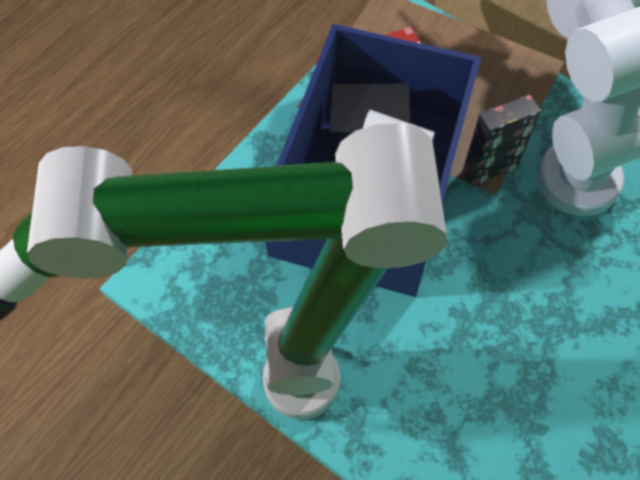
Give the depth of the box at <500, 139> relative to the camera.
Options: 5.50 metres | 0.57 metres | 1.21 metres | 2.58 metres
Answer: 1.21 metres
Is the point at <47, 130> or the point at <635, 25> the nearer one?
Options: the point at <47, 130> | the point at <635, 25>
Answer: the point at <635, 25>
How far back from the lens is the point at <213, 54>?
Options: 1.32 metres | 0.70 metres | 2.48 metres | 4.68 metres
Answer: 2.48 metres
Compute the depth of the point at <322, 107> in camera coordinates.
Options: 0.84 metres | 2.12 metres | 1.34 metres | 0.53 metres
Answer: 1.34 metres
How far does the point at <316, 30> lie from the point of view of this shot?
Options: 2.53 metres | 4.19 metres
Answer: 2.53 metres
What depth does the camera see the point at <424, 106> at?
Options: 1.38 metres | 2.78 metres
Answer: 1.38 metres
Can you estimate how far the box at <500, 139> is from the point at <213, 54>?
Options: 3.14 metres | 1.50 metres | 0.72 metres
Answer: 1.50 metres
